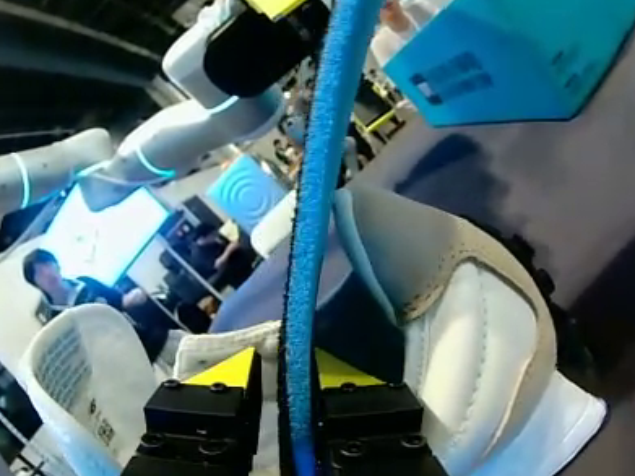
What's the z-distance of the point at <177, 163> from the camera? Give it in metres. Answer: 0.506m
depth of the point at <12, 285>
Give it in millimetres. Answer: 2204mm
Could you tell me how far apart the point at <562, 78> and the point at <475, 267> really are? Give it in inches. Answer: 9.3in
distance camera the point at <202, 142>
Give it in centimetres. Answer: 46.6cm
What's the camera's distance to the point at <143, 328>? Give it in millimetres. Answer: 1616mm
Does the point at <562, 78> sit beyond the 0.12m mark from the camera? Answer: yep
